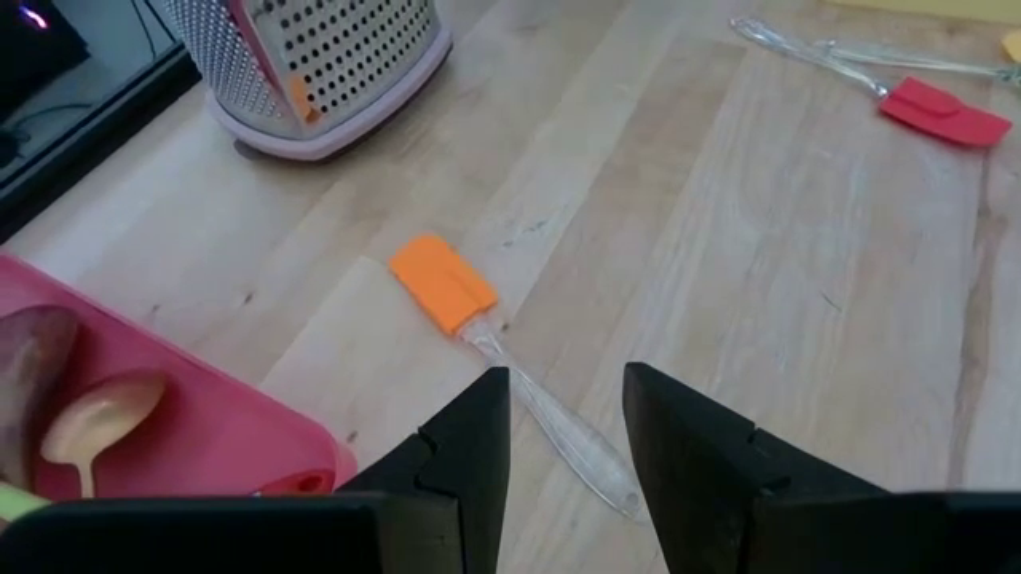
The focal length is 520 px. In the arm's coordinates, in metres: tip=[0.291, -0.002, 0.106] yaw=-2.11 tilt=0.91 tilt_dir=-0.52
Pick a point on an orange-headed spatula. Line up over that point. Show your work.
Orange-headed spatula: pixel (479, 327)
Going straight down, the gripper lands at: (548, 498)
Gap right in the picture ~ -0.032 m
Gap up in the picture ~ 0.080 m
Picture right, in the arm's axes = (cos(yaw), sin(yaw)) = (cos(-2.11), sin(-2.11)) = (-0.513, -0.858)
Picture up, in the arm's axes = (-sin(yaw), cos(yaw)) = (0.858, -0.513)
Move = gap right * picture right + gap up * picture up = -0.032 * (-0.513, -0.858) + 0.080 * (0.858, -0.513) = (0.085, -0.014) m
Target = tip + move = (0.291, -0.002) + (0.085, -0.014) = (0.376, -0.016) m
Distance to move = sqrt(0.085**2 + (-0.014)**2) = 0.086 m
Lined up before the move (within 0.02 m)? 0.086 >= 0.02, so no
